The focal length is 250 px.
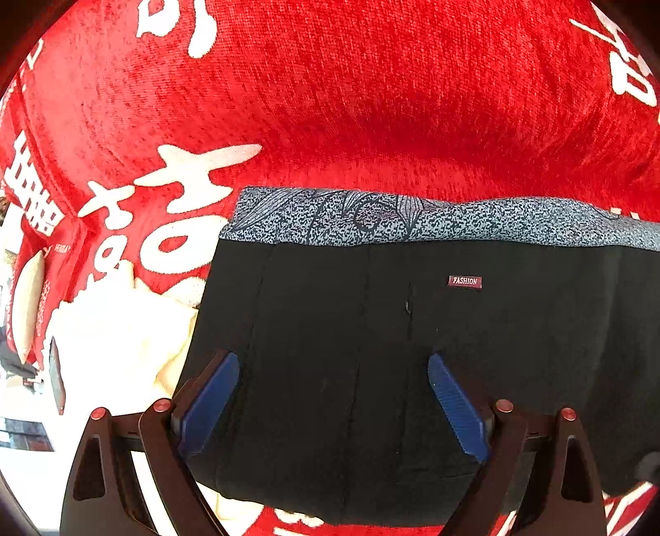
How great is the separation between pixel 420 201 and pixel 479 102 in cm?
8.9

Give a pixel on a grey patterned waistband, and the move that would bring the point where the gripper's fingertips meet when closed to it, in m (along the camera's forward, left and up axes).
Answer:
(413, 219), offset (0.000, -0.045, 0.068)

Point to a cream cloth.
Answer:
(116, 342)

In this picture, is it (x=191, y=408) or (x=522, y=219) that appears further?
(x=522, y=219)

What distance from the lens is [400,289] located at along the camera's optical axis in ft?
0.413

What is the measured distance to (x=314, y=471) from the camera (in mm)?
105

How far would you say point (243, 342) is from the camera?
136 millimetres

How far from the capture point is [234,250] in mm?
153

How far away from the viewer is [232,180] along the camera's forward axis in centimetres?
23.0

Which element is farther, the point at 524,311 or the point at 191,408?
the point at 524,311

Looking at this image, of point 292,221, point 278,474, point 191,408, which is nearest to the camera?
point 191,408

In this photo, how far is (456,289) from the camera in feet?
0.392

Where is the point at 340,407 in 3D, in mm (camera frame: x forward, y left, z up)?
(118, -5, -65)

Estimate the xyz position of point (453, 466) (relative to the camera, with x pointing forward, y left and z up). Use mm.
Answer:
(91, -62, -94)

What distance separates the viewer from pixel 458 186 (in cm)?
17.1

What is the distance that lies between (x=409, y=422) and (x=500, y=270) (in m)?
0.095

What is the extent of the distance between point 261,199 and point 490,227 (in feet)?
0.463

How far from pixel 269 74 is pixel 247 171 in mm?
105

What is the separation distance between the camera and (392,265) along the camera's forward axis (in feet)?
0.430

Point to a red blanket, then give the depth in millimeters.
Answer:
(371, 103), 144 millimeters
